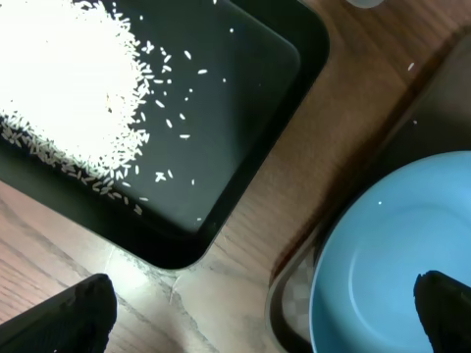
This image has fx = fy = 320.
**If this image is rotated 90 degrees clockwise, would the rice at [35, 79] end up above or below the gripper?
a: below b: above**
b

**Sorting the image centre and the rice at [35, 79] by x descending, which comes first, the centre or the object?
a: the centre b: the object**
a

